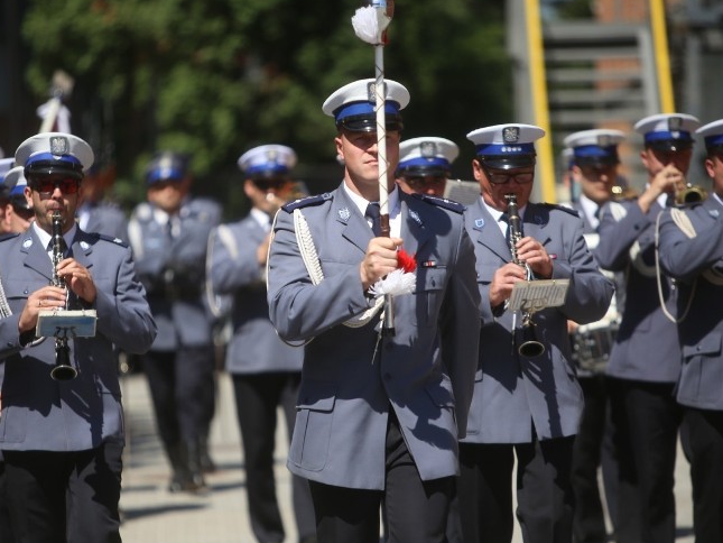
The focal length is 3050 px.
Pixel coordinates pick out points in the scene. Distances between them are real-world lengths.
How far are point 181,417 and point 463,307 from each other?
44.9ft

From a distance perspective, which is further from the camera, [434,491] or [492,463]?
[492,463]

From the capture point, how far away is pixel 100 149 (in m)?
26.2

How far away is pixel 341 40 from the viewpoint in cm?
5503

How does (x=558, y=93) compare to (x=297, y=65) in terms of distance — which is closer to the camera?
(x=558, y=93)

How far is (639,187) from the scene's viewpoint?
3832 centimetres

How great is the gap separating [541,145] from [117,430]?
2644cm

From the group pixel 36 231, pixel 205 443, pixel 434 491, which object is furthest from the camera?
pixel 205 443

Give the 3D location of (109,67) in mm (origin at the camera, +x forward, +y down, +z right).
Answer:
(55383, -3699, -4586)

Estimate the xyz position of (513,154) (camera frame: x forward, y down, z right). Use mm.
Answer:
(13946, -536, 697)

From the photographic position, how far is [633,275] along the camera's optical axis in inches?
669

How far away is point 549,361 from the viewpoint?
13926 mm

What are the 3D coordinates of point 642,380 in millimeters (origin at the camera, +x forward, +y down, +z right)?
(16567, 593, 1527)

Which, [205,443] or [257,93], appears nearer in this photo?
[205,443]

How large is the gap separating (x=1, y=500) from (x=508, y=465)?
236 centimetres

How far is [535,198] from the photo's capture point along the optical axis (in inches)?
1702

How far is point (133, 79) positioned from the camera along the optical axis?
56294 mm

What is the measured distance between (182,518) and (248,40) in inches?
1284

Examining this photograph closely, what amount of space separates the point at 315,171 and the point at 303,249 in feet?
129

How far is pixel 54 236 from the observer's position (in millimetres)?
12837

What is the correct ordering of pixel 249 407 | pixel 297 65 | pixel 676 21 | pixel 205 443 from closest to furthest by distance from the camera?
pixel 249 407 → pixel 205 443 → pixel 676 21 → pixel 297 65

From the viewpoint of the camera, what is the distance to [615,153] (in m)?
18.7

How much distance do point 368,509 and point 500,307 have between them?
2.18 meters
